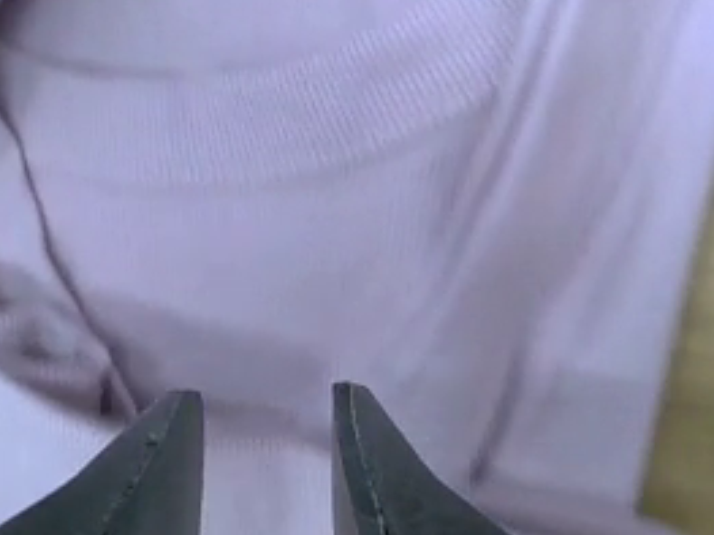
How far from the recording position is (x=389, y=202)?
0.216 metres

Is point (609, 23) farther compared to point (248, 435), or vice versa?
point (248, 435)

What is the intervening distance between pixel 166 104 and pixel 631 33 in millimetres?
98

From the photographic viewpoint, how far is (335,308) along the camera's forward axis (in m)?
0.222

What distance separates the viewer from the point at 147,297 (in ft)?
0.780

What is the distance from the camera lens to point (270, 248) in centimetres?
22.6

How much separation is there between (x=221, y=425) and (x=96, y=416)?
28 mm

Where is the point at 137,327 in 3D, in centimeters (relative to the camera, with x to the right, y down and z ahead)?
(-5.0, 1.3, 23.9)

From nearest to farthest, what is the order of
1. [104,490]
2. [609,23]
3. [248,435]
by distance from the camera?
[104,490]
[609,23]
[248,435]

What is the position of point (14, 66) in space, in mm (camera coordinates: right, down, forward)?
(-79, -46, 244)

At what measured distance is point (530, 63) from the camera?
7.85 inches

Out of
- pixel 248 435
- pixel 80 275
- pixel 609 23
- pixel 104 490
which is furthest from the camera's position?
pixel 80 275

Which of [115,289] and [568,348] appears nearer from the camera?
[568,348]

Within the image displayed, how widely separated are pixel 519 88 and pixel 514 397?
0.059m

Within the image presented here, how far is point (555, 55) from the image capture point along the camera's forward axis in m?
0.198

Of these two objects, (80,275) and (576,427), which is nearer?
(576,427)

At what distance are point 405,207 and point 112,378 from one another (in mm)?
77

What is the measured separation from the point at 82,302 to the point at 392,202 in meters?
0.079

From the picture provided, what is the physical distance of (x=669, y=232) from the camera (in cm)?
19.6

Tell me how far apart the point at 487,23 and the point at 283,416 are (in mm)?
91

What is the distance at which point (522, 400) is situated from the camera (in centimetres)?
21.0

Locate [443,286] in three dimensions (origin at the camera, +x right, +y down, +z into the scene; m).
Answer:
(0.017, 0.004, 0.213)

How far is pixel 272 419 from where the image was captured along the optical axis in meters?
0.229
